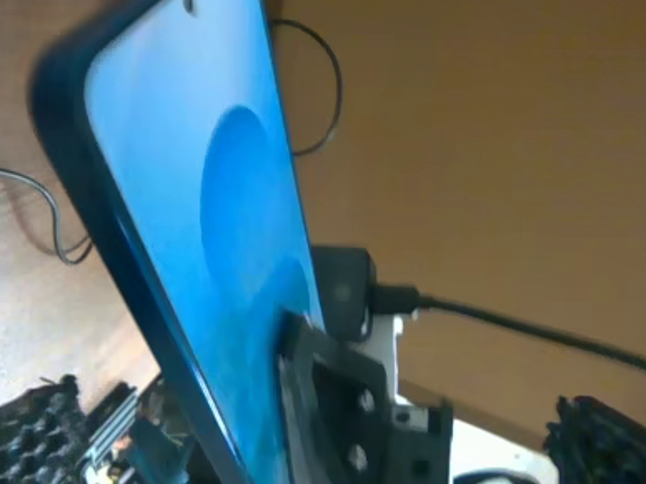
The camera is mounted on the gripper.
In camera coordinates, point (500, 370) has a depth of 0.919 m.
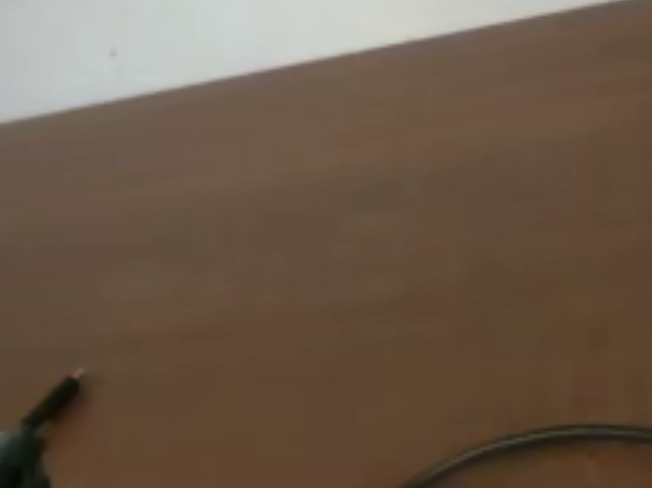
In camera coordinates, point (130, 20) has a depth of 0.685 m.
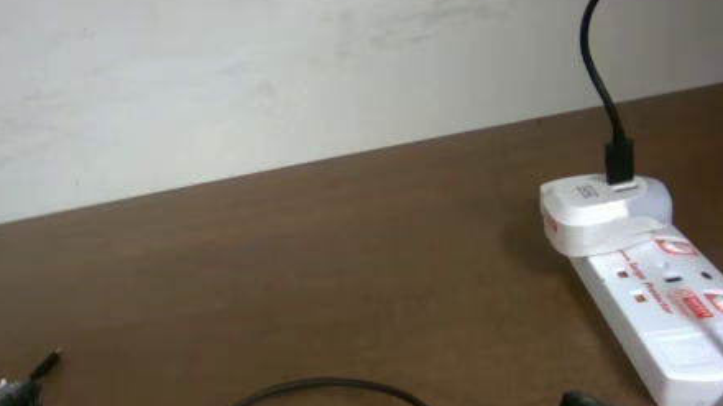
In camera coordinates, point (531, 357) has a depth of 0.320 m.
